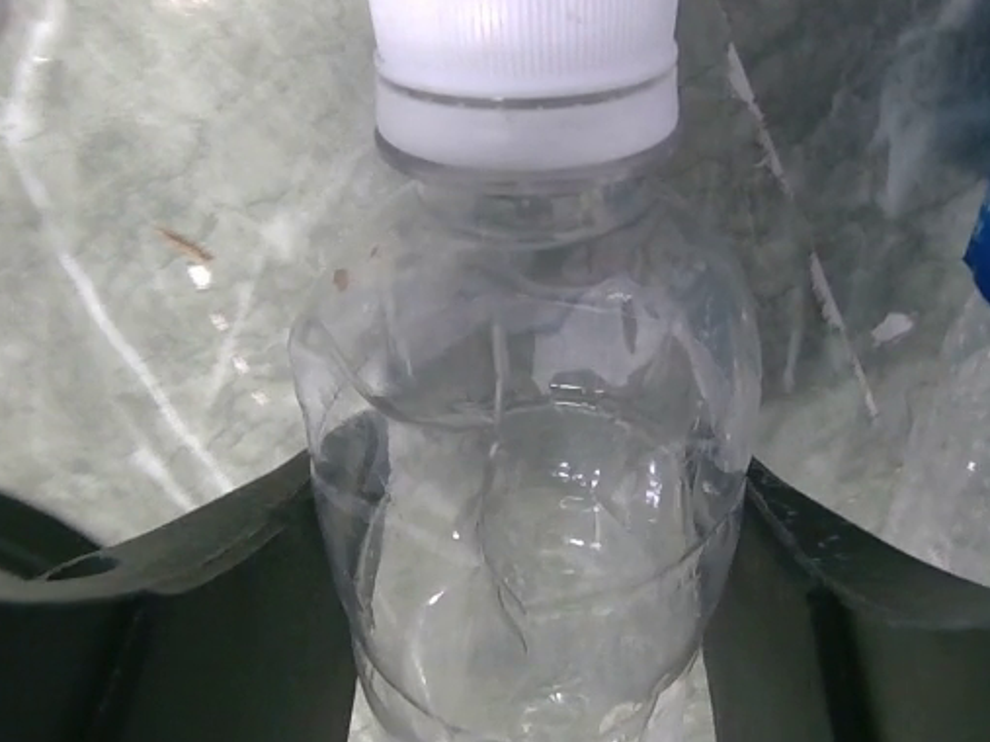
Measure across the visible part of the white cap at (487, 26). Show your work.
Actual size ≈ 3.8 cm
Endpoints: (373, 26), (674, 26)
Size in pixels = 674 − 373 = 301 px
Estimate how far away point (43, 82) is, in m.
0.119
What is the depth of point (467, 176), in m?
0.099
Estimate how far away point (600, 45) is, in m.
0.092
